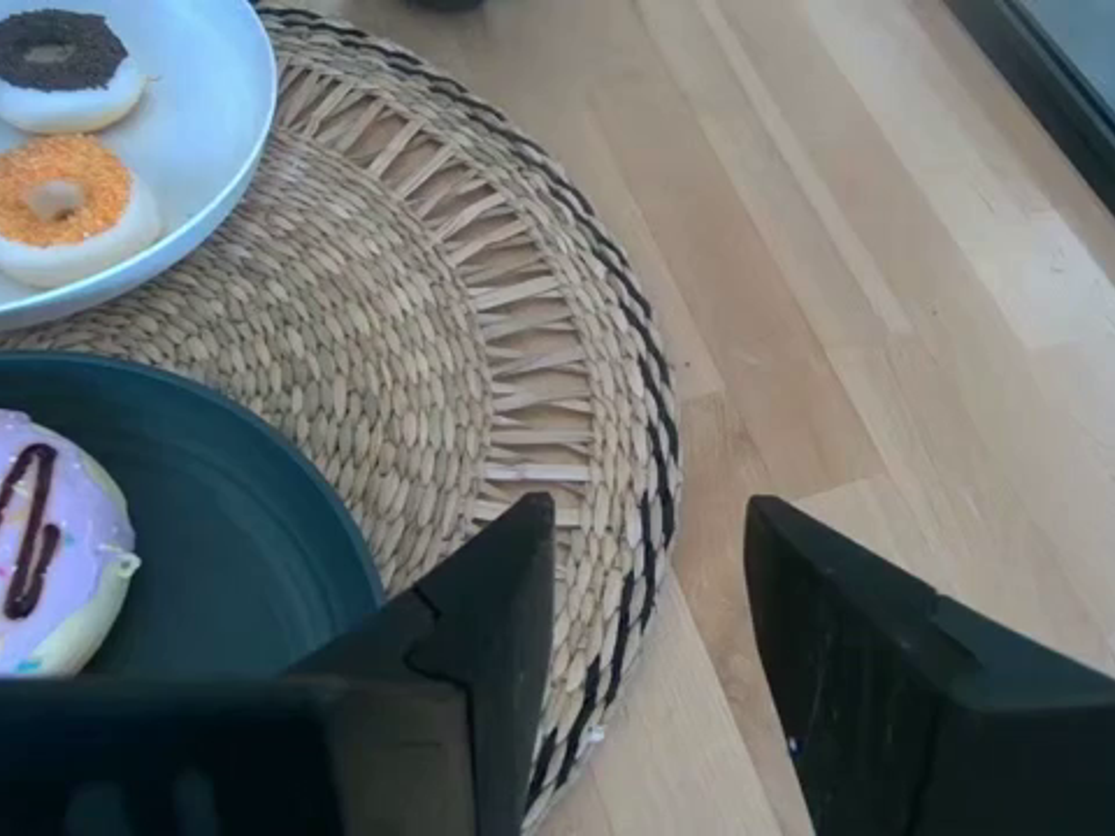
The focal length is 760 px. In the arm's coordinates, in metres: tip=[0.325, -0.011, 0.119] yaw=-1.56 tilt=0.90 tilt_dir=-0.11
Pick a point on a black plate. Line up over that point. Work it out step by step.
Black plate: pixel (256, 584)
Where the gripper would land: (557, 699)
Offset right in the image ≈ -0.086 m
Offset up in the image ≈ 0.025 m
Image right, in the arm's axes = (cos(yaw), sin(yaw)) = (cos(-1.56), sin(-1.56)) = (0.011, -1.000)
Image up, in the arm's axes = (-sin(yaw), cos(yaw)) = (1.000, 0.011)
Move = offset right × image right + offset up × image up = -0.086 × (0.011, -1.000) + 0.025 × (1.000, 0.011) = (0.024, 0.086) m
New position = tip + move = (0.325, -0.011) + (0.024, 0.086) = (0.349, 0.075) m
Length of the move = √(0.024² + 0.086²) = 0.089 m
Lined up already (within 0.02 m)? 0.089 ≥ 0.02, so no
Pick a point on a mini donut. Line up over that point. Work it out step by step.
Mini donut: pixel (66, 207)
Where the gripper would land: (557, 699)
Offset right in the image ≈ -0.162 m
Offset up in the image ≈ 0.132 m
Image right, in the arm's axes = (cos(yaw), sin(yaw)) = (cos(-1.56), sin(-1.56)) = (0.011, -1.000)
Image up, in the arm's axes = (-sin(yaw), cos(yaw)) = (1.000, 0.011)
Move = offset right × image right + offset up × image up = -0.162 × (0.011, -1.000) + 0.132 × (1.000, 0.011) = (0.130, 0.163) m
New position = tip + move = (0.325, -0.011) + (0.130, 0.163) = (0.455, 0.152) m
Length of the move = √(0.130² + 0.163²) = 0.208 m
Lined up already (within 0.02 m)? 0.208 ≥ 0.02, so no
